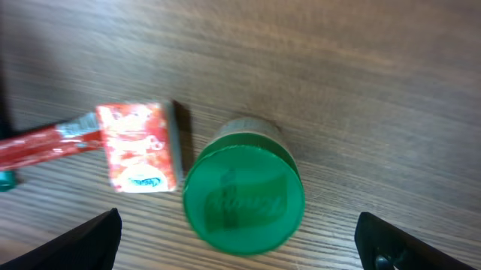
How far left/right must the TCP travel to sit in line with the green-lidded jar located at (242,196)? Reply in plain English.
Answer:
Taken left-right from the claw, the green-lidded jar located at (242,196) is located 0.1 inches to the right.
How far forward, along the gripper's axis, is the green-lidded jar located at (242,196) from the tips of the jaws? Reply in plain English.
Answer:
To be level with the green-lidded jar located at (242,196), the gripper must still advance 1.2 inches.
